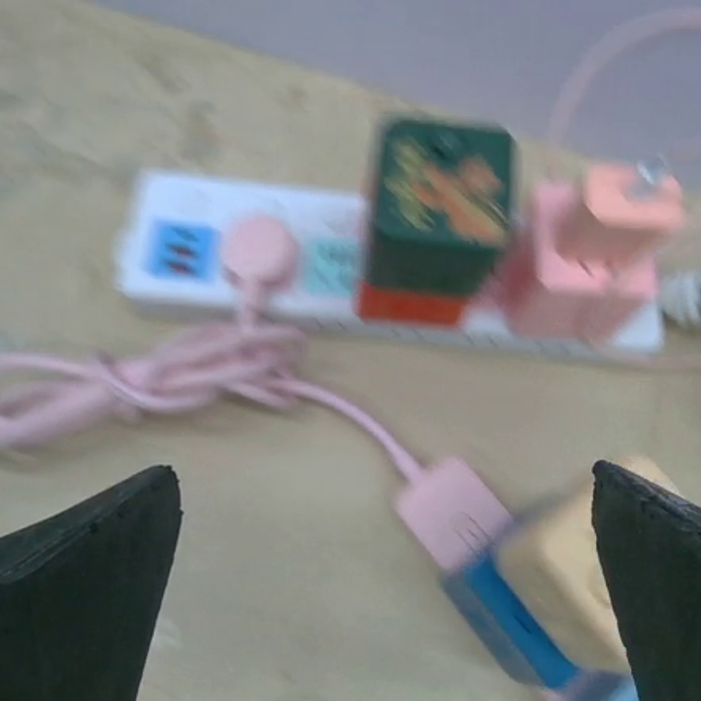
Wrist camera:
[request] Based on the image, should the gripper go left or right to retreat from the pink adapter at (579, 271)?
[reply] left
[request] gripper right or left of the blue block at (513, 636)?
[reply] left
